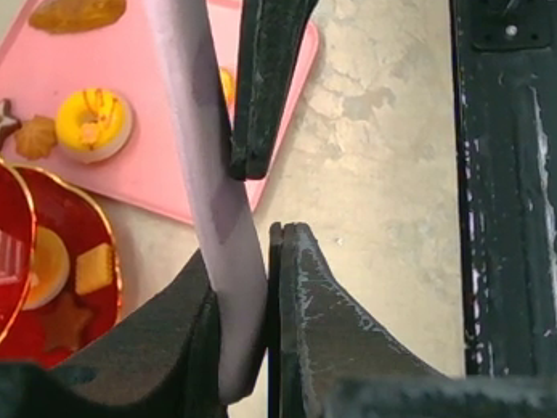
Sliding the rectangular yellow biscuit straight sideways out of the frame, which way is the shorter trip, left or right?
A: left
B: right
A
Would a small pan to the left move the rectangular yellow biscuit closer to the edge of the picture?
A: yes
B: no
B
Turned upside down by a half turn, would the image show the pink tray located at (36, 73) in its left half?
A: no
B: yes
A
